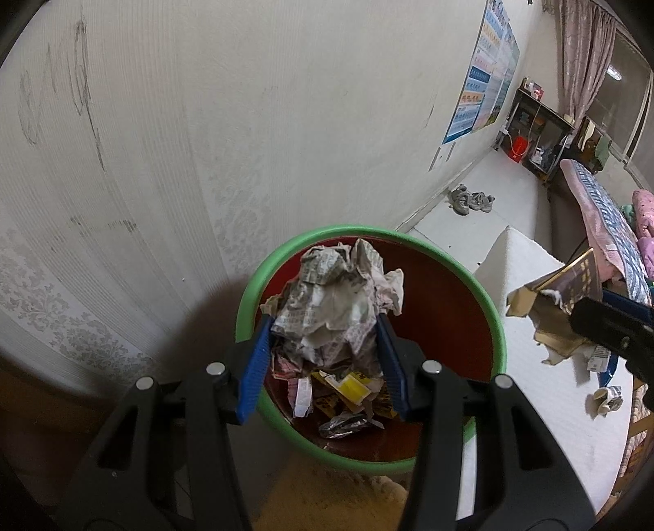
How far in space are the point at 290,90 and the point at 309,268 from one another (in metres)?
0.201

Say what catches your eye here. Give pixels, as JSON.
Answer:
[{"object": "green-rimmed bin", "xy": [370, 458]}]

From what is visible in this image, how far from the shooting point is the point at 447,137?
2.191 feet

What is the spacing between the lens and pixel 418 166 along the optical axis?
62.9 cm

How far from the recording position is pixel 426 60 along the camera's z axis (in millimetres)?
322

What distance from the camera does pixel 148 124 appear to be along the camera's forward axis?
13.4 cm

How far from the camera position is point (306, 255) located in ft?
0.372

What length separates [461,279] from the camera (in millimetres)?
244

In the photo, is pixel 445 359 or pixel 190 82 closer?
pixel 190 82

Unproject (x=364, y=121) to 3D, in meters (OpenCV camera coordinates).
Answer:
(0.058, -0.202, 0.333)

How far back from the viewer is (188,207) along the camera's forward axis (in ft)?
0.709

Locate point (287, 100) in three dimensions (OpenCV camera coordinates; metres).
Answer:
(-0.038, -0.159, 0.218)

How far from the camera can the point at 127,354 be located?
0.247 m

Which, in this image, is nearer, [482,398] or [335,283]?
[482,398]

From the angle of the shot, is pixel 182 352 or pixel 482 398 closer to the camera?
pixel 482 398

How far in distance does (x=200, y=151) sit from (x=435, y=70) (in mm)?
466

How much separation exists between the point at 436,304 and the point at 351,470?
21.1 cm

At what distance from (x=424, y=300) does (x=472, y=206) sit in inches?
43.37
